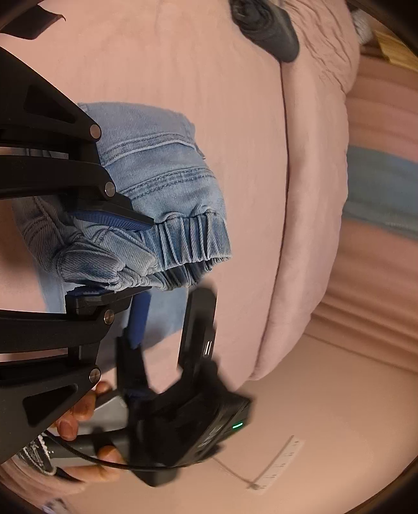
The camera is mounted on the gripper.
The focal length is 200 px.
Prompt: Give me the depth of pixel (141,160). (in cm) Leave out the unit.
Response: 10.6

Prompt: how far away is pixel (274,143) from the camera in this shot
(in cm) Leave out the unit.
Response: 38.3

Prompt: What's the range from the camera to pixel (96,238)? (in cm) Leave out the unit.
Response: 9.3

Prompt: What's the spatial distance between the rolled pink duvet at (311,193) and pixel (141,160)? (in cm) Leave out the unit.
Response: 49.6

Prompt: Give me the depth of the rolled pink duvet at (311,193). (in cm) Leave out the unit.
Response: 45.1

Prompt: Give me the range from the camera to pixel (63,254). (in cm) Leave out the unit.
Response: 7.9

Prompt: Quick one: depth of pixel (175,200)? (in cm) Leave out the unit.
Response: 11.4

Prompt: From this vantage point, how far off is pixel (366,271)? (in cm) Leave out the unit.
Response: 90.7

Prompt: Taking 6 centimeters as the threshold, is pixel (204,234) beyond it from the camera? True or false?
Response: true

